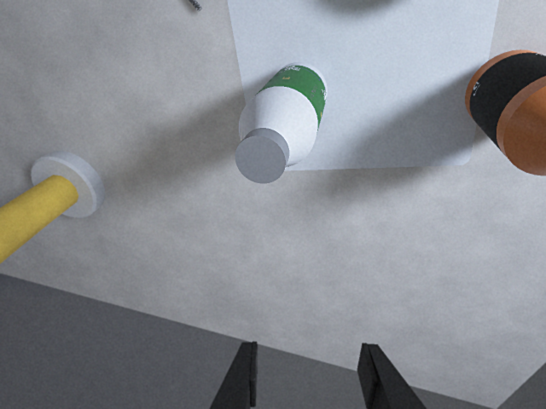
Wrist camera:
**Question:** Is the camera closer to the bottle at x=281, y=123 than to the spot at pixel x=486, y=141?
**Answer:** Yes

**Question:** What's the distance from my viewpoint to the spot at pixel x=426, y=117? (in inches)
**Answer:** About 12.0 inches

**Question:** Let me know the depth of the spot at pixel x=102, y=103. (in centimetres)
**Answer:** About 36.9 centimetres

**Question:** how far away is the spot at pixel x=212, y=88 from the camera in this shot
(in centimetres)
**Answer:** About 33.4 centimetres

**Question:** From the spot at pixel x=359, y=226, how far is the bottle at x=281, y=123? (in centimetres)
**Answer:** About 21.8 centimetres

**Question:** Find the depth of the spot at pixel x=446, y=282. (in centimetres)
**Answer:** About 40.1 centimetres

